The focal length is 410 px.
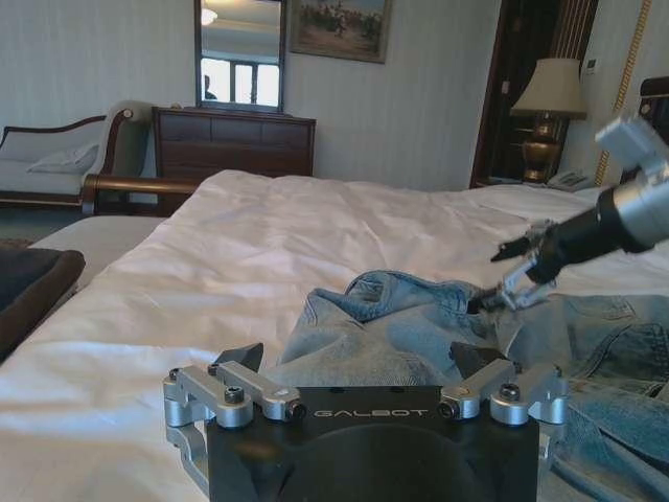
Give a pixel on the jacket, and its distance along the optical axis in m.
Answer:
(397, 325), 0.384 m

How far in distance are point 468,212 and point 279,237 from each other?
794 mm

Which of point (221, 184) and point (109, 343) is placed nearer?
point (109, 343)

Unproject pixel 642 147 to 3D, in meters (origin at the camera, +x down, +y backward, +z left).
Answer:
(-0.091, -0.342, -0.258)

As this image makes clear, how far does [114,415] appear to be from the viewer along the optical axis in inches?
11.84

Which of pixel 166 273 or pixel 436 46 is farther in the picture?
pixel 436 46

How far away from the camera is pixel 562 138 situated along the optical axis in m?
2.63

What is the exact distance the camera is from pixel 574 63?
232.4 cm

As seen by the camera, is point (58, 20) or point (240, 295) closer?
point (240, 295)

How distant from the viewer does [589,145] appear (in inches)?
96.49

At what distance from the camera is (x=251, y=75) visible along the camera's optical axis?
329.7 cm

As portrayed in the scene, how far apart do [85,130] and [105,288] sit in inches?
127.38

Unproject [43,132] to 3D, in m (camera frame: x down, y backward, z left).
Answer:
(-0.941, -3.086, 2.200)

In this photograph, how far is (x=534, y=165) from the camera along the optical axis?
2.58 meters

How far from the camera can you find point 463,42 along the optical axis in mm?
3506

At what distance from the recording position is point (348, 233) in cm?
87.7

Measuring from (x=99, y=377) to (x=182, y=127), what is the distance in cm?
292.1

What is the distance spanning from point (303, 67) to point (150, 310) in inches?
130.96
